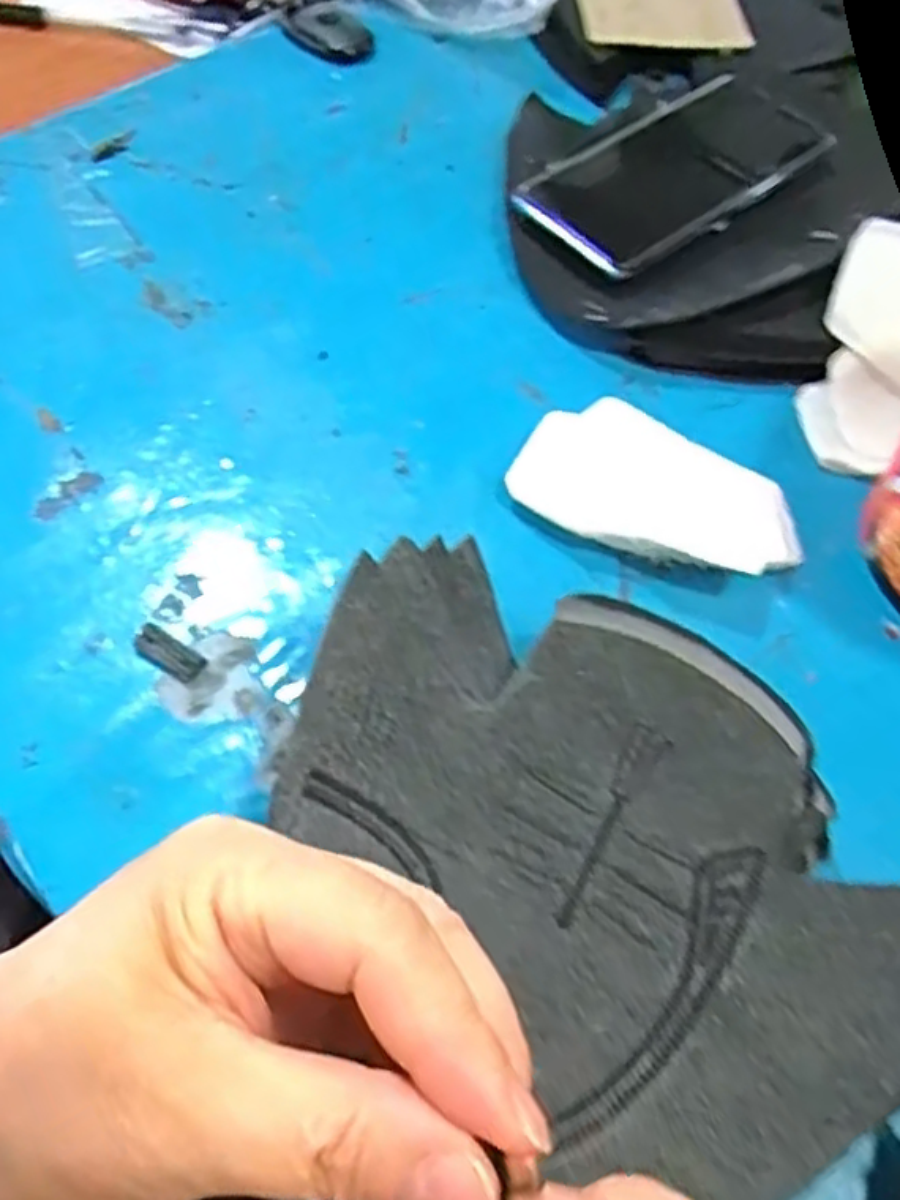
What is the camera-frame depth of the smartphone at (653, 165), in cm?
43.7
